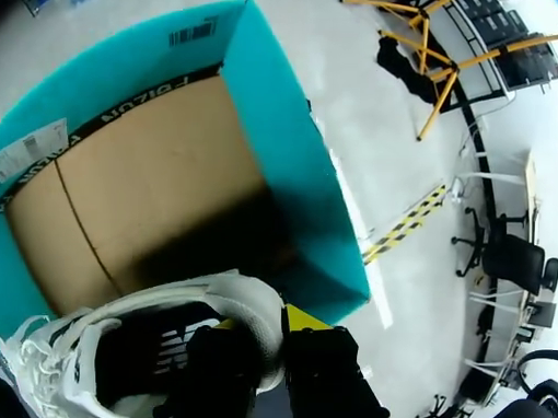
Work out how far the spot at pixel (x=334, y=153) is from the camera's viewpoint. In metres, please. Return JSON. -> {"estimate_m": 1.243}
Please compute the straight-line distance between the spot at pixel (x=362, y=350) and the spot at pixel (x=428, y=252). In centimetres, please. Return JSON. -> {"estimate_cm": 89.8}
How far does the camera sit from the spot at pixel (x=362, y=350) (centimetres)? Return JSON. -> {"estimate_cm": 134.2}
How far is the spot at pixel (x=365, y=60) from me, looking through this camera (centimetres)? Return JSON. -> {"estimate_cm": 134.0}
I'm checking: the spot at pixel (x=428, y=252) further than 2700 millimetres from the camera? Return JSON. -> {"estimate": false}
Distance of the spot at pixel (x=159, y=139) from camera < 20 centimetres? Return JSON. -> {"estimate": false}
